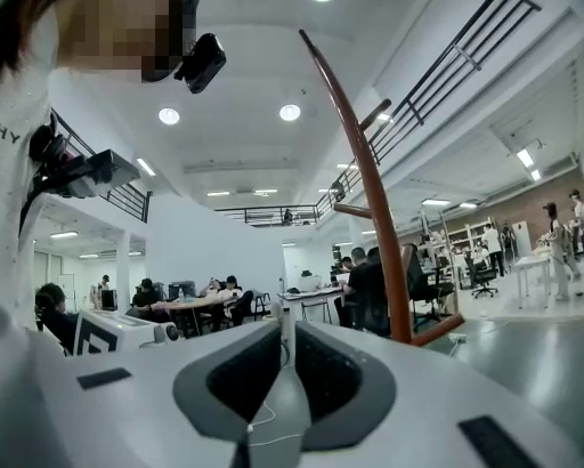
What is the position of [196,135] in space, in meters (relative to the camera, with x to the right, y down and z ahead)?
(-2.842, -3.003, 4.380)

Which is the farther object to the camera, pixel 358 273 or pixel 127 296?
pixel 127 296

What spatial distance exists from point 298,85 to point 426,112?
120.97 inches

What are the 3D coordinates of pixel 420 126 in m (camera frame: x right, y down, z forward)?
(2.114, -1.764, 2.209)

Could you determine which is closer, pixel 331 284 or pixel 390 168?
pixel 331 284

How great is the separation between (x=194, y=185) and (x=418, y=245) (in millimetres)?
6975

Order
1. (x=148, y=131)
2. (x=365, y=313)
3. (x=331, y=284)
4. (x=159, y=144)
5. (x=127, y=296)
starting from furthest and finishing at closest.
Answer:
(x=159, y=144), (x=148, y=131), (x=127, y=296), (x=331, y=284), (x=365, y=313)

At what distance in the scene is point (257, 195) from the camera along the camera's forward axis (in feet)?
21.259

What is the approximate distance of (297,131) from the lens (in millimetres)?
4900

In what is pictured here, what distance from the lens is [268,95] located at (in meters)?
3.723

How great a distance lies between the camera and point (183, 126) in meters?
3.903

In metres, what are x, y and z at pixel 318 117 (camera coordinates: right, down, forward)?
(0.801, -3.392, 4.453)

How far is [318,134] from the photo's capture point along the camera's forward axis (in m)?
5.040

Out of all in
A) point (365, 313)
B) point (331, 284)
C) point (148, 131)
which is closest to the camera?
point (365, 313)

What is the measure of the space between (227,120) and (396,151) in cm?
433.3

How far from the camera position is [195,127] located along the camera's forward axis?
4087mm

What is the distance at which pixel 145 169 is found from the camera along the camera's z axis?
4309 mm

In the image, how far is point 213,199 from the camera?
6.111m

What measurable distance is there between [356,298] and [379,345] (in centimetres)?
206.1

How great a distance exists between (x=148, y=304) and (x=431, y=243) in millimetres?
5149

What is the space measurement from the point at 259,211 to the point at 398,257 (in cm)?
624.0

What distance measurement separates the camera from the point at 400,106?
2504 mm

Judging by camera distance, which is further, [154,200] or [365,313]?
[154,200]
